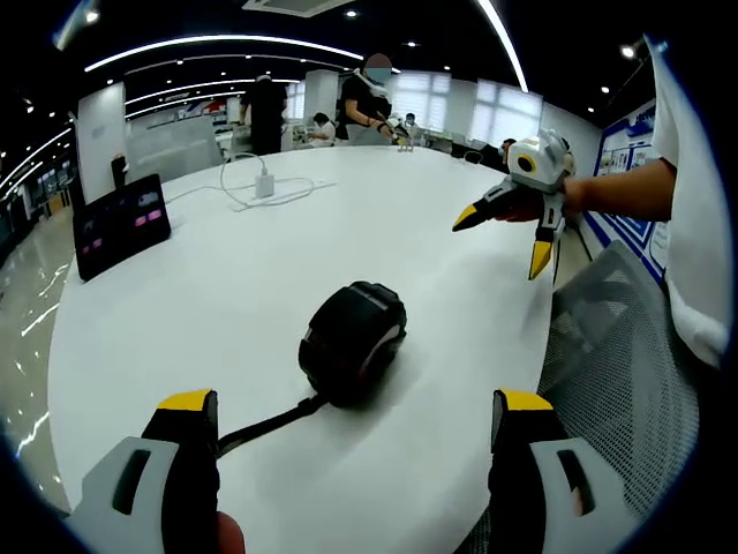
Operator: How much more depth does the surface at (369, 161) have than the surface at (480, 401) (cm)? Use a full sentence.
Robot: The depth of the surface at (369, 161) exceeds that of the surface at (480, 401) by 77.6 centimeters.
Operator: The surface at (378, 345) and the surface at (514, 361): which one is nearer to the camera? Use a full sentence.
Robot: Checking the surface at (378, 345) against the surface at (514, 361), the one with less depth is the surface at (378, 345).
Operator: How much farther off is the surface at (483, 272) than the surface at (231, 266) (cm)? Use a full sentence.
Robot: With the surface at (231, 266) set to zero depth, the surface at (483, 272) sits at 4.7 centimeters.
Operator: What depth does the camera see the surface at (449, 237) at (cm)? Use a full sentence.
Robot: Along the camera's viewing axis, the surface at (449, 237) is 44.0 centimeters out.
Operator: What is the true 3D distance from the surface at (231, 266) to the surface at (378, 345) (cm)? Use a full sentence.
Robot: From the surface at (231, 266) to the surface at (378, 345) it is 25.7 centimeters.
